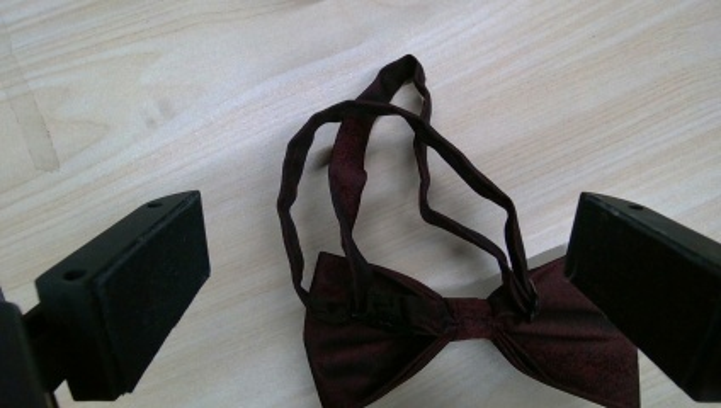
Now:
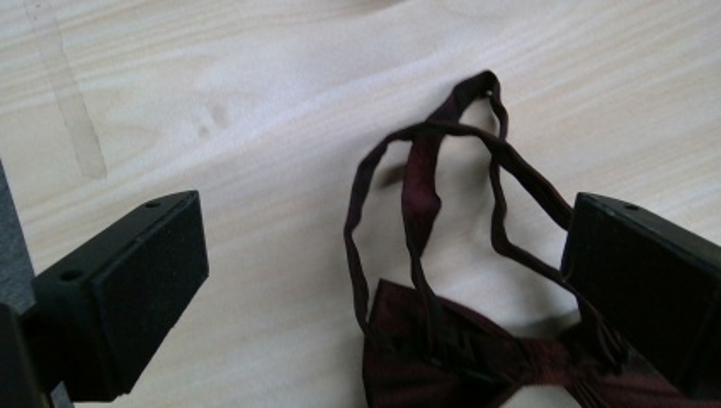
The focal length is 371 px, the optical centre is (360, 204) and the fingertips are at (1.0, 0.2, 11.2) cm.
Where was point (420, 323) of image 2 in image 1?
[351, 287]
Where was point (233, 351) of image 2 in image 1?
[187, 325]
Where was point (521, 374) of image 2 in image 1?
[445, 328]
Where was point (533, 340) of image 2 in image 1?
[459, 299]
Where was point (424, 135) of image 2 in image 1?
[352, 115]
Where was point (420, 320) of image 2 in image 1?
[351, 284]
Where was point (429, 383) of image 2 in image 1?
[364, 342]
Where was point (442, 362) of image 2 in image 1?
[375, 322]
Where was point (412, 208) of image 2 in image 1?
[339, 181]
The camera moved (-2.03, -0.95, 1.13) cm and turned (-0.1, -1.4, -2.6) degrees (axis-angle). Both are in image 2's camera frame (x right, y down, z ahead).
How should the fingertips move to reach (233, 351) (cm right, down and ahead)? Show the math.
Match in image 1: (187, 325)
Lens distortion: small
Corrected for the turn = (187, 325) rotated by (0.1, 1.4, 2.6) degrees = (193, 315)
Disparity in x = 193 - 233 = -40 px
Pixels from centre = 193 - 360 = -167 px
Depth = (focal length * move right - pixels from centre * move ahead) / disparity = (371 * (-2.03) - (-167) * 1.13) / (-40) = (-753.13 - (-188.71)) / (-40) = -564.42 / (-40) = 14.1 cm
Right of the camera = (x - centre x) * depth / focal length = (233 - 360) * 14.1 / 371 = -4.8 cm
Down from the camera = (y - centre y) * depth / focal length = (351 - 204) * 14.1 / 371 = 5.6 cm
From the fingertips = (right, down, depth) - fingertips = (-4.8, 5.6, 14.1) - (1.0, 0.2, 11.2) = (-5.8, 5.4, 2.9) cm
Is that point where the fingertips would close? no
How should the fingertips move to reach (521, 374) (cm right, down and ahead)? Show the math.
Match in image 1: (445, 328)
Lens distortion: small
Corrected for the turn = (445, 328) rotated by (0.1, 1.4, 2.6) degrees = (449, 332)
Disparity in x = 449 - 521 = -72 px
Pixels from centre = 449 - 360 = 89 px
Depth = (focal length * move right - pixels from centre * move ahead) / disparity = (371 * (-2.03) - 89 * 1.13) / (-72) = (-753.13 - 100.57) / (-72) = -853.7 / (-72) = 11.9 cm
Right of the camera = (x - centre x) * depth / focal length = (521 - 360) * 11.9 / 371 = 5.2 cm
Down from the camera = (y - centre y) * depth / focal length = (374 - 204) * 11.9 / 371 = 5.5 cm
From the fingertips = (right, down, depth) - fingertips = (5.2, 5.5, 11.9) - (1.0, 0.2, 11.2) = (4.2, 5.3, 0.7) cm
Is that point where the fingertips would close? no
